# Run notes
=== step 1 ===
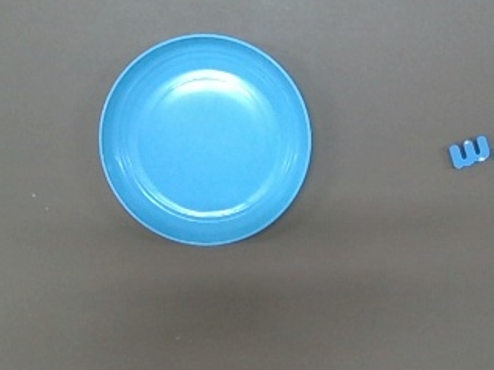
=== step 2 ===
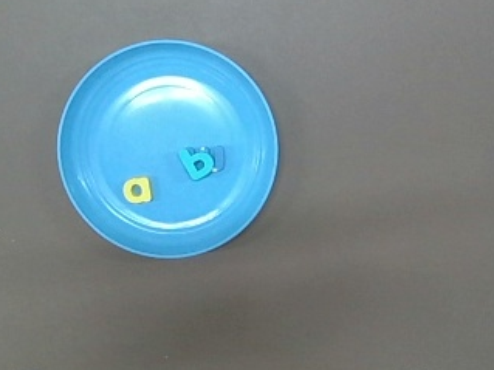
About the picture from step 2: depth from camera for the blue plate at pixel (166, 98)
0.550 m.
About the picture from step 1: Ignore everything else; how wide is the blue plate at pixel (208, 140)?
0.198 m.
